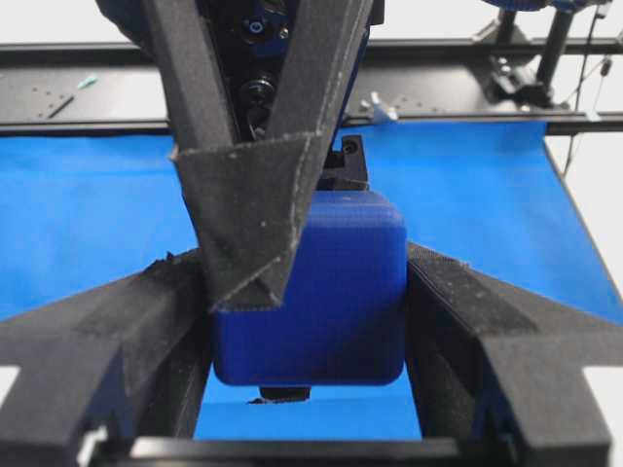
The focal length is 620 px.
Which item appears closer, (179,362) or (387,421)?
(179,362)

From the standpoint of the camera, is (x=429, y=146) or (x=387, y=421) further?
(x=429, y=146)

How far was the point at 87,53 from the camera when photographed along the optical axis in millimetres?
765

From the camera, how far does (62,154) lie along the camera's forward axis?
2.089ft

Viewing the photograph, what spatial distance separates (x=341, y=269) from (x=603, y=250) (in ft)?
1.64

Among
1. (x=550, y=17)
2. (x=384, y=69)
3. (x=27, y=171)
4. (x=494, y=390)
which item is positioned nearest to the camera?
(x=494, y=390)

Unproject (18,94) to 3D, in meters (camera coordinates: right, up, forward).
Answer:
(-0.328, 0.158, 0.720)

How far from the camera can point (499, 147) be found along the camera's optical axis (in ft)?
2.16

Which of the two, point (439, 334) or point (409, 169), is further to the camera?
point (409, 169)

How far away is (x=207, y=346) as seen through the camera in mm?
150

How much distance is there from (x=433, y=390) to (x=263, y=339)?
42mm

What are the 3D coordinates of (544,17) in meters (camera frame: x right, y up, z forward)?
(0.336, 0.295, 0.852)

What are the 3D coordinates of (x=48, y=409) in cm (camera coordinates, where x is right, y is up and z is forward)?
(-3.3, -2.3, 7.9)

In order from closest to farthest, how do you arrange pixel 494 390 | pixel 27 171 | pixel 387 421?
1. pixel 494 390
2. pixel 387 421
3. pixel 27 171

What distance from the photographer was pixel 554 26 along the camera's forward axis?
70.3 cm

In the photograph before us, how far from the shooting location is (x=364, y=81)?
0.75 m

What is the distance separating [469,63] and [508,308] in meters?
0.73

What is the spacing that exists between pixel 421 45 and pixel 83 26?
0.45m

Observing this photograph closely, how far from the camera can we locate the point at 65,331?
0.313ft

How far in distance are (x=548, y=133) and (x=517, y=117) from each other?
0.04 m

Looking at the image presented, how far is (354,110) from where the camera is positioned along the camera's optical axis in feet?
2.30

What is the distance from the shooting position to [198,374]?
0.14m

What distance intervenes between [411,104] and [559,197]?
0.656ft
